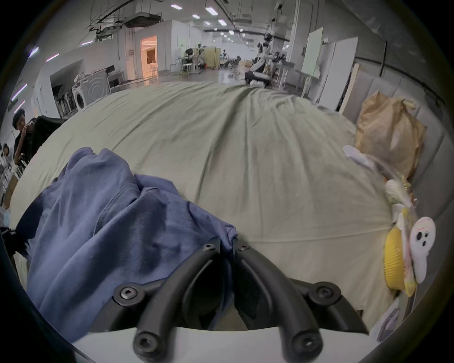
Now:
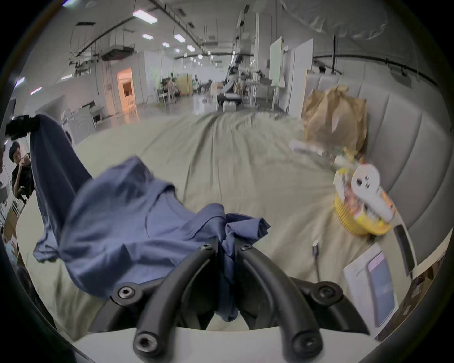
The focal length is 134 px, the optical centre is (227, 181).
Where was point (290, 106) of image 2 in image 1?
[321, 99]
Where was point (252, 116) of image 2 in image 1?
[292, 98]
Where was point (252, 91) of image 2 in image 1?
[283, 75]
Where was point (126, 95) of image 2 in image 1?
[149, 62]
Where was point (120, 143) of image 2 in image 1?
[123, 106]
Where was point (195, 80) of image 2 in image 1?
[223, 54]
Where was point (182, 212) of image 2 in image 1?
hidden
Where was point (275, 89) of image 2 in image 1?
[308, 78]
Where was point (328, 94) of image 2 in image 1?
[394, 104]
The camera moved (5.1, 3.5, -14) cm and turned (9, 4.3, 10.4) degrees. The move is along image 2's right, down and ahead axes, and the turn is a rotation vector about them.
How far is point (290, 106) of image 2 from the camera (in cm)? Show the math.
Same point in image 1: (321, 99)
Lens distortion: too large to triangulate
Depth ≈ 262.1 cm
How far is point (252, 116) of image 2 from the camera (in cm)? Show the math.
Same point in image 1: (292, 98)
Lens distortion: too large to triangulate
Depth ≈ 74.5 cm
